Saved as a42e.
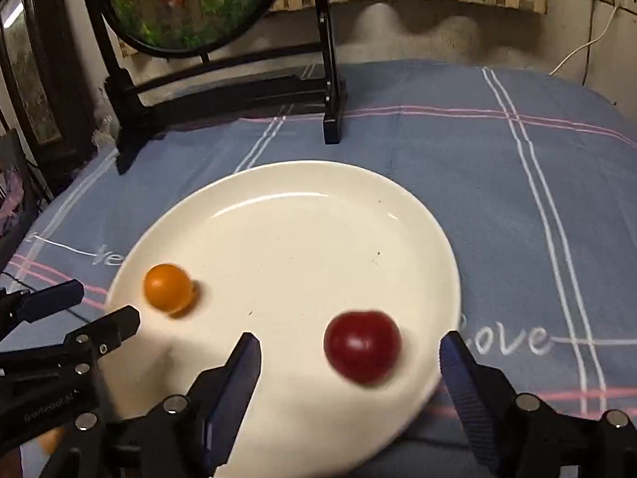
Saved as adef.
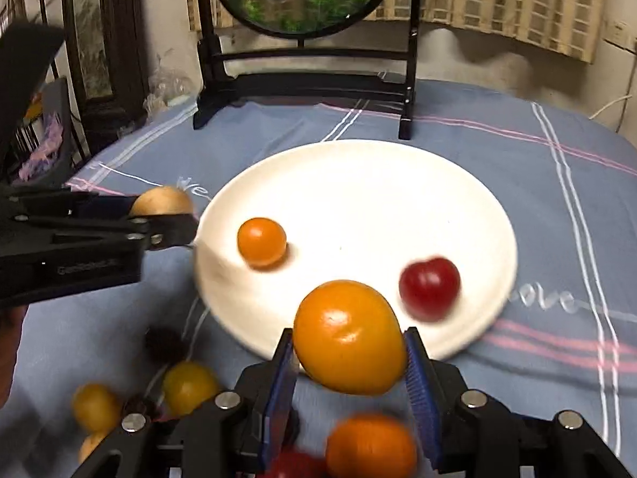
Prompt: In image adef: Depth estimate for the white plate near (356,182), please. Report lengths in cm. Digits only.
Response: 32.9

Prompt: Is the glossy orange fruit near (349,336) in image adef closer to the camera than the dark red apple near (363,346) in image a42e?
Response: Yep.

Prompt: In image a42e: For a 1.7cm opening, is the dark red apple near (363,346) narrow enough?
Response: Nope.

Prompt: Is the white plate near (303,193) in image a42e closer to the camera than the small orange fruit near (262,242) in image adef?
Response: Nope.

